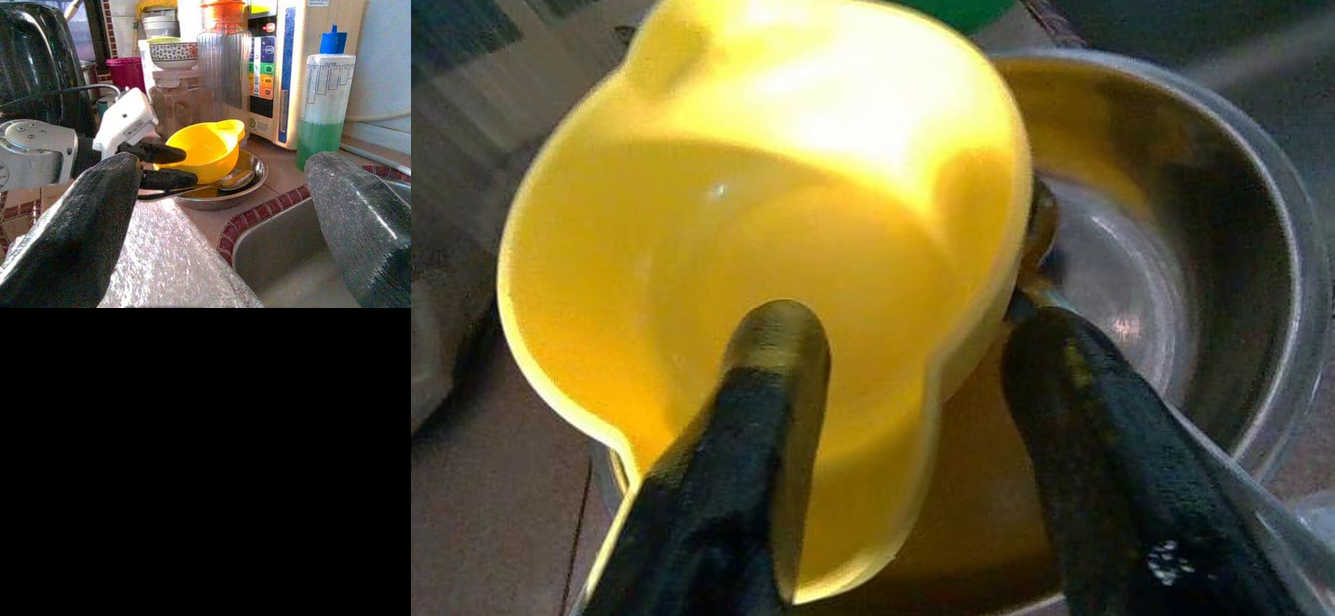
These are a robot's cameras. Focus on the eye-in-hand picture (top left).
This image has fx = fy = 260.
more remote of the spoon at <235, 181> and the point at <209, 256>	the spoon at <235, 181>
the point at <353, 206> observed depth	7.0 cm
more remote of the point at <16, 234> and the point at <60, 83>	the point at <60, 83>
3D distance between the point at <60, 83> and the spoon at <235, 181>	33.2 cm
excess range of the point at <296, 83> relative to the point at <36, 144>	15.2 cm
the point at <147, 125> camera range	25.4 cm
3D dist the point at <353, 206> to the point at <147, 125>	21.2 cm
